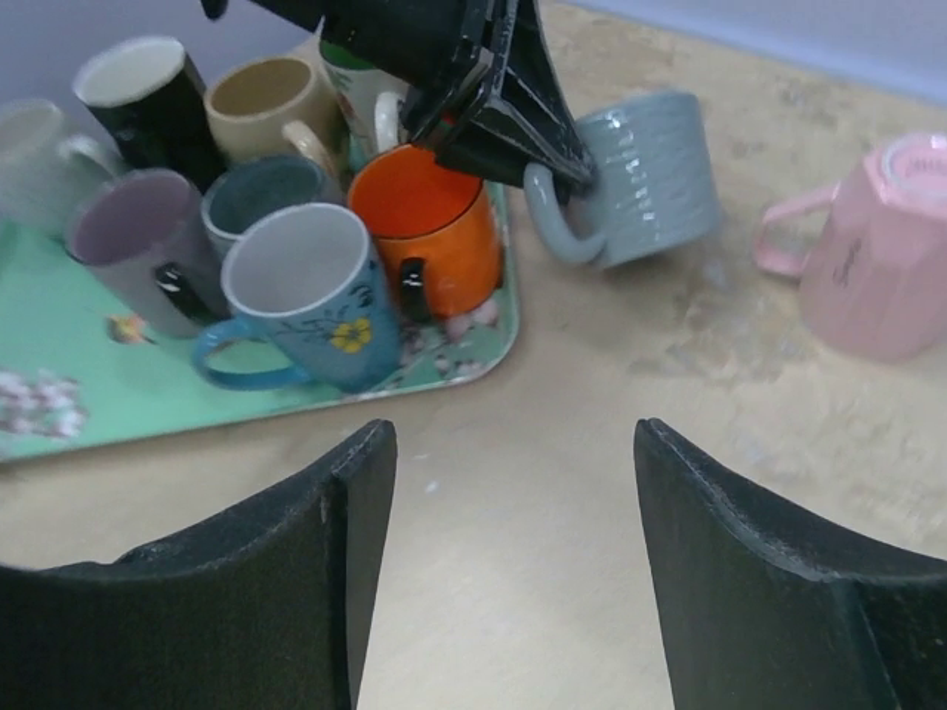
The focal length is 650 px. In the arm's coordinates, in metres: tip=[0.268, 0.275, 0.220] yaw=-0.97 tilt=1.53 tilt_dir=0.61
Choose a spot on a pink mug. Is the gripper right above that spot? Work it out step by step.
Pink mug: pixel (890, 262)
Going straight down, the gripper lands at: (573, 644)
Offset right in the picture ~ 0.174 m
Offset up in the picture ~ 0.157 m
Picture right, in the arm's axes = (cos(yaw), sin(yaw)) = (cos(-0.97), sin(-0.97)) = (0.565, -0.825)
Picture up, in the arm's axes = (-sin(yaw), cos(yaw)) = (0.825, 0.565)
Move = offset right * picture right + offset up * picture up = 0.174 * (0.565, -0.825) + 0.157 * (0.825, 0.565) = (0.228, -0.055) m
Target = tip + move = (0.268, 0.275) + (0.228, -0.055) = (0.496, 0.220) m
Distance to move = sqrt(0.228**2 + (-0.055)**2) = 0.235 m
Lined up (within 0.02 m)? 0.235 >= 0.02, so no
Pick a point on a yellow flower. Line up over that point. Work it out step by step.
Yellow flower: pixel (349, 339)
Going straight down, the gripper lands at: (573, 644)
Offset right in the picture ~ -0.112 m
Offset up in the picture ~ 0.146 m
Picture right, in the arm's axes = (cos(yaw), sin(yaw)) = (cos(-0.97), sin(-0.97)) = (0.565, -0.825)
Picture up, in the arm's axes = (-sin(yaw), cos(yaw)) = (0.825, 0.565)
Move = offset right * picture right + offset up * picture up = -0.112 * (0.565, -0.825) + 0.146 * (0.825, 0.565) = (0.057, 0.175) m
Target = tip + move = (0.268, 0.275) + (0.057, 0.175) = (0.325, 0.450) m
Distance to move = sqrt(0.057**2 + 0.175**2) = 0.184 m
Lined up before moving (within 0.02 m)? 0.184 >= 0.02, so no
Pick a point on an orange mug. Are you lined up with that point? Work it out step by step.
Orange mug: pixel (419, 203)
Going straight down, the gripper lands at: (573, 644)
Offset right in the picture ~ -0.083 m
Offset up in the picture ~ 0.257 m
Picture right, in the arm's axes = (cos(yaw), sin(yaw)) = (cos(-0.97), sin(-0.97)) = (0.565, -0.825)
Picture up, in the arm's axes = (-sin(yaw), cos(yaw)) = (0.825, 0.565)
Move = offset right * picture right + offset up * picture up = -0.083 * (0.565, -0.825) + 0.257 * (0.825, 0.565) = (0.165, 0.214) m
Target = tip + move = (0.268, 0.275) + (0.165, 0.214) = (0.433, 0.489) m
Distance to move = sqrt(0.165**2 + 0.214**2) = 0.270 m
Lined up (within 0.02 m)? 0.270 >= 0.02, so no
